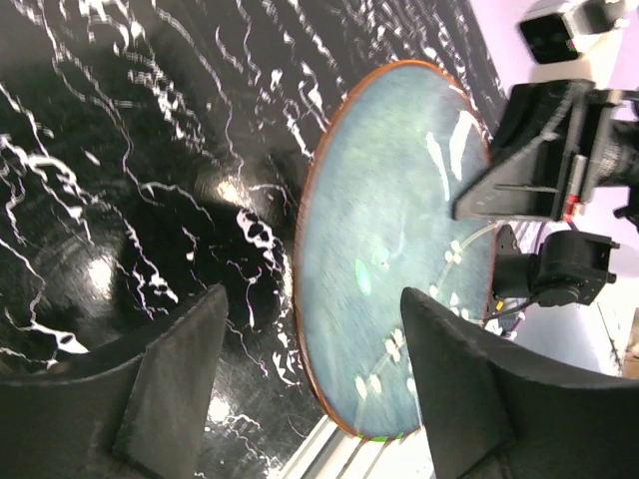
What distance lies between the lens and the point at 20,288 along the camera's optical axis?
0.234 m

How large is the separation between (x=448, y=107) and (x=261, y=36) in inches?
8.74

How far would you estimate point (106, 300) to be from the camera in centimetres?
26.2

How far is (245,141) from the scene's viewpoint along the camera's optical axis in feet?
1.125

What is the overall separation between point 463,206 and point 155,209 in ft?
0.731

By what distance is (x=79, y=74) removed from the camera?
0.265 meters

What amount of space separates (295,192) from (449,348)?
0.970 ft

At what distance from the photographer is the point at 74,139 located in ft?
0.851

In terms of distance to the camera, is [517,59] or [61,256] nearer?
[61,256]

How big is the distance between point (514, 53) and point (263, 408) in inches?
26.69

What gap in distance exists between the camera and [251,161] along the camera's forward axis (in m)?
0.344

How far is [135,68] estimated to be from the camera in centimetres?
28.9

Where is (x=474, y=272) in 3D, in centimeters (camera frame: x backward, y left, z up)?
(-28.6, -11.3, -2.2)

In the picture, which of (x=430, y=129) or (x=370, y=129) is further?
(x=430, y=129)

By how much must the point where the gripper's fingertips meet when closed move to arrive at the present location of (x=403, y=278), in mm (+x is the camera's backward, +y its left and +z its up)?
(-83, -51, -2)

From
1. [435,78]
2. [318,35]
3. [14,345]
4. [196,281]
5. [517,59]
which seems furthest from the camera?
[517,59]

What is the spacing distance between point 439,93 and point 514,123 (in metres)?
0.109

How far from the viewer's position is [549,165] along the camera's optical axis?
281mm

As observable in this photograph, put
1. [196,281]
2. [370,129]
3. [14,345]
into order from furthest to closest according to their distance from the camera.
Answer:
1. [196,281]
2. [14,345]
3. [370,129]

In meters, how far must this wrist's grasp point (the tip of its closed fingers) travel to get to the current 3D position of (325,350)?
0.043

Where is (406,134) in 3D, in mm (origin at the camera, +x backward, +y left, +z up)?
(-208, -46, 58)

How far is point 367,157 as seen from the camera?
184 millimetres

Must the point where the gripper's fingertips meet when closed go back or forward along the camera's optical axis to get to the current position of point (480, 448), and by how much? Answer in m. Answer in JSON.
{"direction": "back", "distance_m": 0.075}

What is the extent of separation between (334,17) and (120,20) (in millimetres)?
236

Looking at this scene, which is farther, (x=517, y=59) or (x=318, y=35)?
(x=517, y=59)

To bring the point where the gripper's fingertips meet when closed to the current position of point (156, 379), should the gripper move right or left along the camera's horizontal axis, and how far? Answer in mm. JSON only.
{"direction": "left", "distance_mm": 32}

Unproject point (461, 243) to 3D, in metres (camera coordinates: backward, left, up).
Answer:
(-0.277, -0.100, -0.001)
